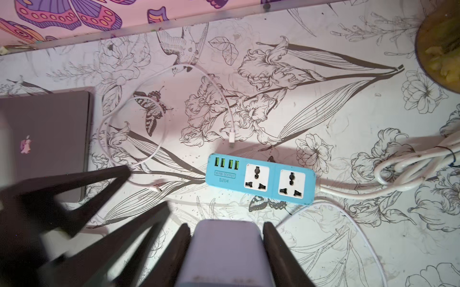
1. From end to end, how long is the blue power strip @ <283, 182>?
a. 33 cm b. 16 cm
b. 16 cm
2. What's the camera's distance to the blue power strip @ <283, 182>?
a. 11 cm b. 23 cm c. 5 cm d. 51 cm
b. 23 cm
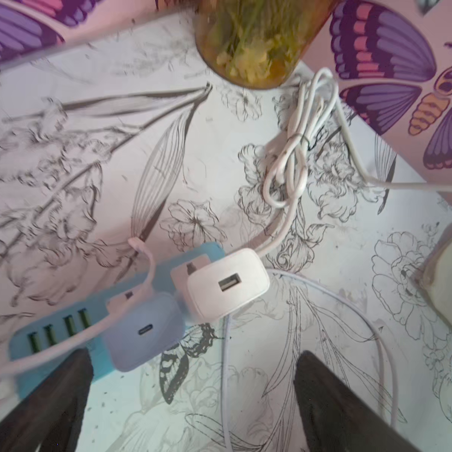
3. From end to end, how long is the charger @ <225, 284>?
a. 5 cm b. 2 cm
a. 5 cm
4. What's the camera's distance to the charger @ <225, 284>?
a. 30 cm b. 14 cm c. 7 cm d. 64 cm
b. 14 cm
